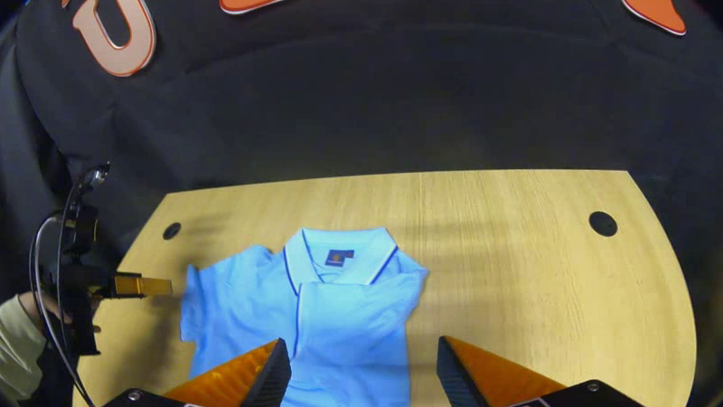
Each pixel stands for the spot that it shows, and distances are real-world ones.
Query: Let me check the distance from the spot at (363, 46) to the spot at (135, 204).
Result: ~70.3 cm.
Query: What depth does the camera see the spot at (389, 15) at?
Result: ~28.7 cm.
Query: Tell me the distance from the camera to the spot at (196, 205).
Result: ~61.8 cm.
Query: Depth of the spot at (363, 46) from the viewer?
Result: ~33.1 cm.
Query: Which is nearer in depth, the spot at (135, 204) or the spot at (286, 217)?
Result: The spot at (286, 217).
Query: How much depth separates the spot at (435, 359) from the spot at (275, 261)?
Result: ~15.4 cm.
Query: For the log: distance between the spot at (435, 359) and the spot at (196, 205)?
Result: ~62.2 cm.
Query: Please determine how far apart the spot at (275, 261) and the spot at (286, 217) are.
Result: ~11.8 cm.
